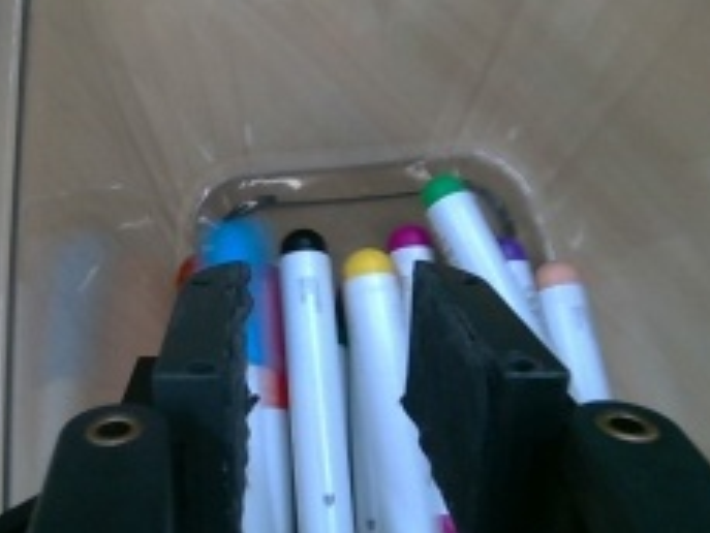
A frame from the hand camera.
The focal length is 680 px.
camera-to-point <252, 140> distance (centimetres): 23
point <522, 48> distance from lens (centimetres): 21
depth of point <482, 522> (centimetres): 8
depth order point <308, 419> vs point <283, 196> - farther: point <283, 196>
